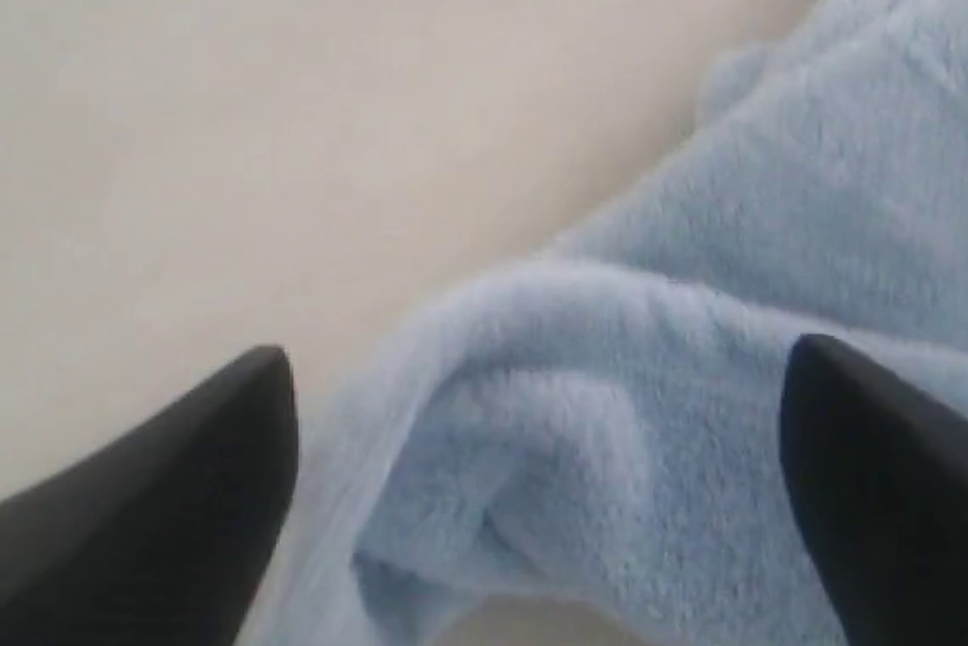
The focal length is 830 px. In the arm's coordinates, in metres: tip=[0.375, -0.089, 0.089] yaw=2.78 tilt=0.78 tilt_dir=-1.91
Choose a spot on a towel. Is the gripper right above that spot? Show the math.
Towel: pixel (868, 246)
Going straight down, the gripper lands at: (552, 508)
Gap right in the picture ≈ 0.073 m
Gap up in the picture ≈ 0.053 m
Picture right, in the arm's axes = (cos(yaw), sin(yaw)) = (cos(2.78), sin(2.78)) = (-0.935, 0.354)
Picture up, in the arm's axes = (-sin(yaw), cos(yaw)) = (-0.354, -0.935)
Move = gap right * picture right + gap up * picture up = 0.073 * (-0.935, 0.354) + 0.053 * (-0.354, -0.935) = (-0.087, -0.024) m
Goal = tip + move = (0.375, -0.089) + (-0.087, -0.024) = (0.288, -0.113) m
Length of the move = sqrt((-0.087)^2 + (-0.024)^2) = 0.090 m
Lined up (within 0.02 m)? 0.090 >= 0.02, so no
